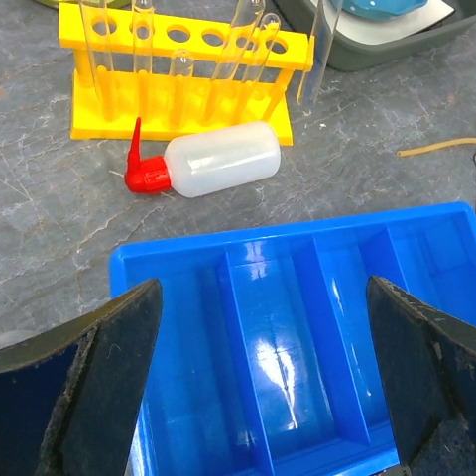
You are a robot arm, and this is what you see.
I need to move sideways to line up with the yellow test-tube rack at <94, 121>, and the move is 17 cm left.
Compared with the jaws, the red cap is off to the left.
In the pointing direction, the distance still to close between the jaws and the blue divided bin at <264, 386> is 4 cm.
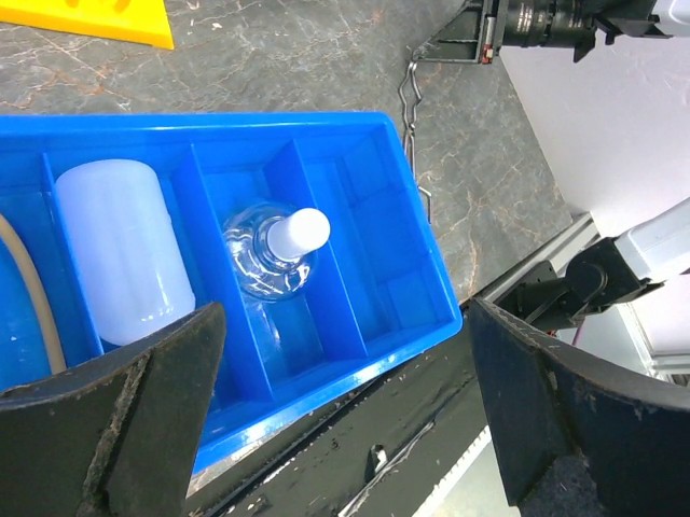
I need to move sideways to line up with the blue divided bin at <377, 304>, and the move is 3 cm right.
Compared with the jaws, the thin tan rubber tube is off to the left.
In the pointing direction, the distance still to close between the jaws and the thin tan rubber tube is 8 cm.
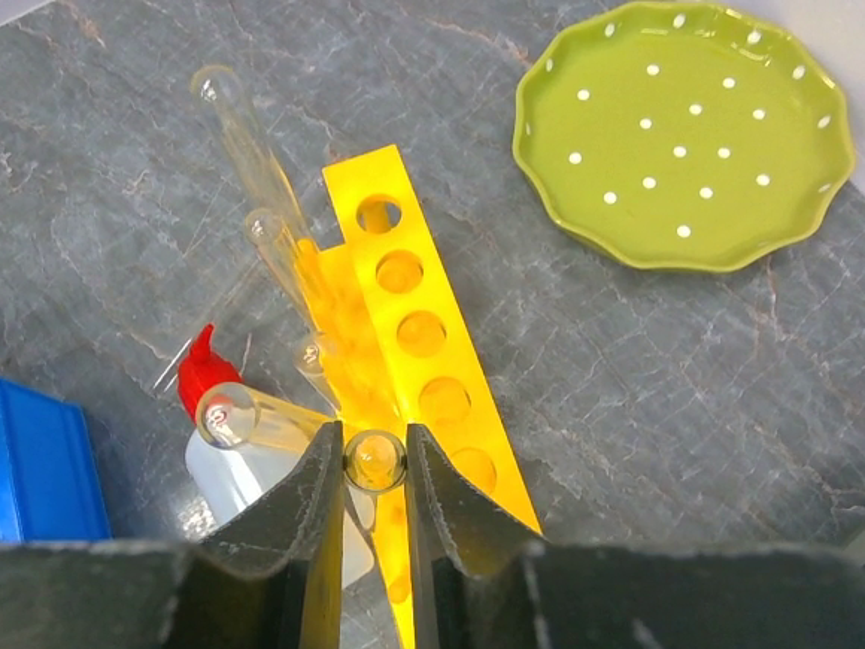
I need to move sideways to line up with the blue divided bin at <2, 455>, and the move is 17 cm left.
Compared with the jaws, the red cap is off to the left.
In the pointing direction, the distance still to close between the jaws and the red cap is 12 cm.
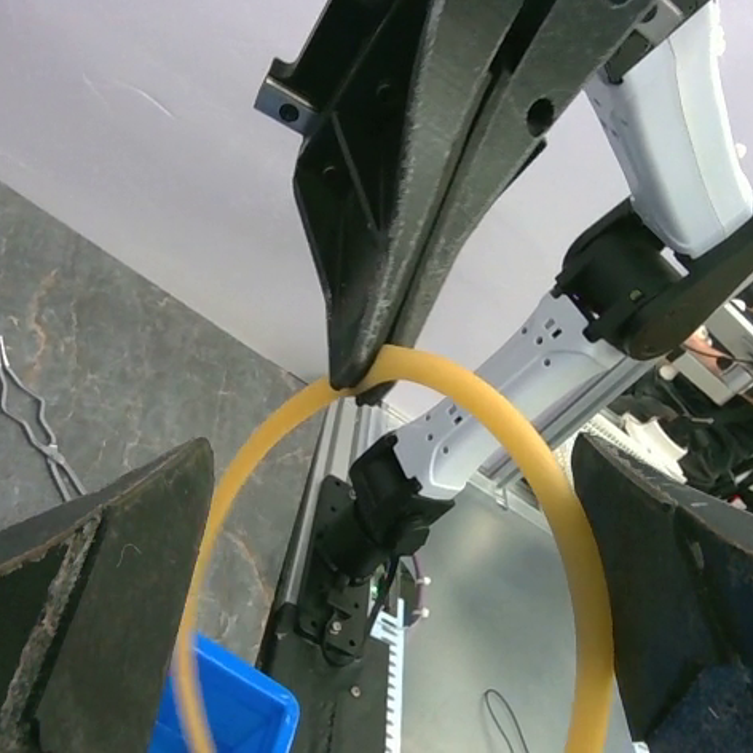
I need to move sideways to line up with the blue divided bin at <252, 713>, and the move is 9 cm left.
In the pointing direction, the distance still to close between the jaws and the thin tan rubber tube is 1 cm.
